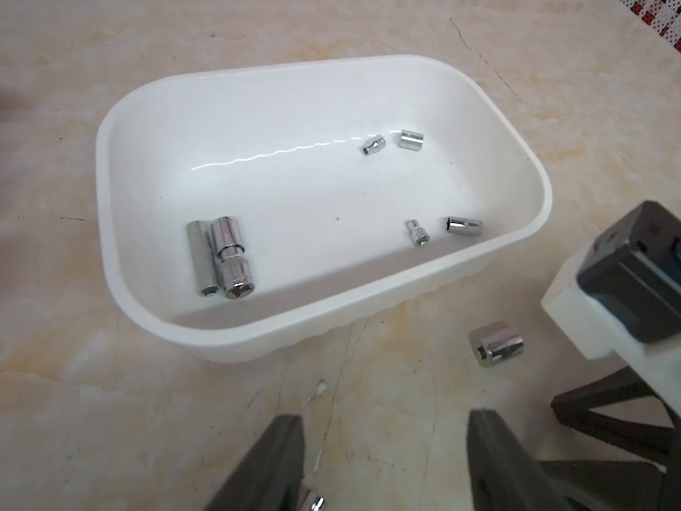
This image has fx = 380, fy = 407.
- Tell me how far the end effector's fingertips are from the chrome socket at (458, 225).
- Approx. 7.9 in.
- how far forward along the approach axis is the small socket at (417, 231) relative to the finger tips
- Approx. 7.1 in.
- Left/right offset of the small socket at (417, 231) with respect to the end effector?
- Right by 1.0 in.
